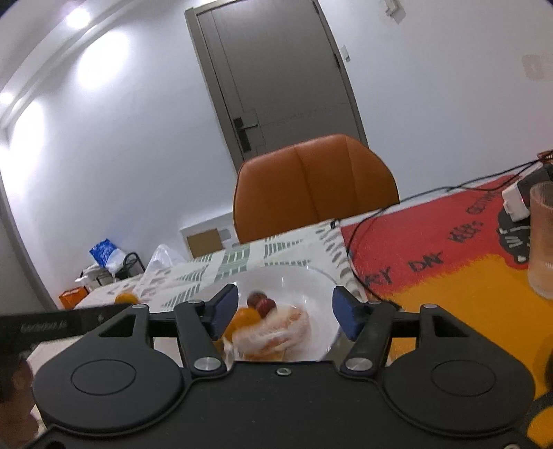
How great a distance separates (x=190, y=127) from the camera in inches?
59.07

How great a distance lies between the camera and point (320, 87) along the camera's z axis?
1437mm

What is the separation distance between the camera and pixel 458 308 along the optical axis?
0.199 m

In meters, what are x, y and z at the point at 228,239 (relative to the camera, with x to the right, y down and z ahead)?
(-0.374, 0.073, 1.710)

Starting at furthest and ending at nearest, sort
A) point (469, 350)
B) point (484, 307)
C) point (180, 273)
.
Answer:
1. point (180, 273)
2. point (484, 307)
3. point (469, 350)

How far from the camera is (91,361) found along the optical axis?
0.151 ft

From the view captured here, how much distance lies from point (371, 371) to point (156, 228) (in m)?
1.908

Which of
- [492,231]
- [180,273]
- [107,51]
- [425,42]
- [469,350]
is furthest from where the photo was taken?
[107,51]

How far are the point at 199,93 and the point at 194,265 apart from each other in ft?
4.512

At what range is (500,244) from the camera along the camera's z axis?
0.819 ft

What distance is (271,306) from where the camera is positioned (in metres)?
0.264

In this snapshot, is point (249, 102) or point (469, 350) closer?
point (469, 350)

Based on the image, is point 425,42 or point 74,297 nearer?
point 425,42

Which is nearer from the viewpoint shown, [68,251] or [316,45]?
[316,45]

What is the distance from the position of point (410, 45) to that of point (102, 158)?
199.1 centimetres

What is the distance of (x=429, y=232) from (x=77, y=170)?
2.262 meters

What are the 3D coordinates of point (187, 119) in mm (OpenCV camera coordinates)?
(-620, -704, 1483)

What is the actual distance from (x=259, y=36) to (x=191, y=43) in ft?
1.474

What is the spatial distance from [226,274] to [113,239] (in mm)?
1828

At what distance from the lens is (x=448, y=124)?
2.212 ft

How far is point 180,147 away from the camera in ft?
5.058

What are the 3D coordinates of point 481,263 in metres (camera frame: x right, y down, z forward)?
(0.235, 0.041, 0.238)

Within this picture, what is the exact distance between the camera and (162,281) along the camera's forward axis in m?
0.466
